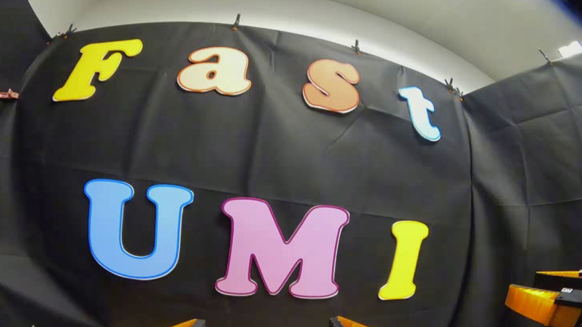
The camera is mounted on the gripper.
As far as I can tell, point [246, 164] is 71 centimeters from the camera.
Comparing how far point [136, 36] and point [361, 288] are from the camera, the nearer is point [361, 288].
The distance from the camera to point [216, 317] comes out to 59 centimeters.
Point [382, 315] lies at roughly 67 centimeters from the camera.
